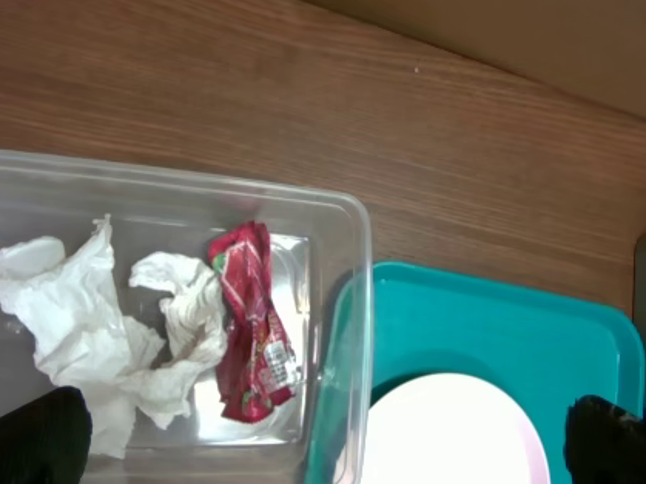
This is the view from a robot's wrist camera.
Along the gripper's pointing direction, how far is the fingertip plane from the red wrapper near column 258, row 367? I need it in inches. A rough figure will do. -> Roughly 8in.
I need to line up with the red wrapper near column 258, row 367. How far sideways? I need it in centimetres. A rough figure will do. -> Approximately 5cm to the left.
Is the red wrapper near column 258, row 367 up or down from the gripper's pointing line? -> It's down.
